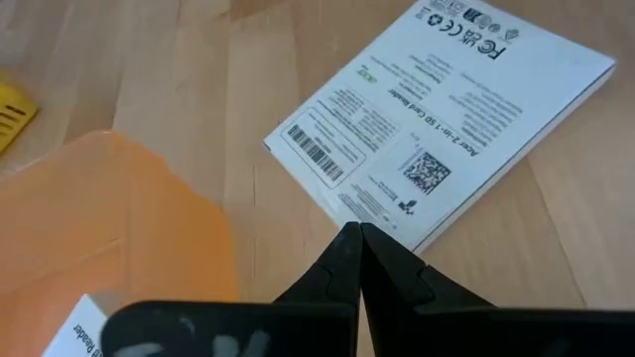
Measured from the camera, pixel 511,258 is 11.8 cm away.
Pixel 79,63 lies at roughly 27.1 cm from the camera.
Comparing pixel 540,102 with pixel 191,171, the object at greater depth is pixel 191,171.
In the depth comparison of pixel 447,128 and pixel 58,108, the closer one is pixel 447,128.
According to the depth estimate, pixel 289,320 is 3.5 cm from the camera.
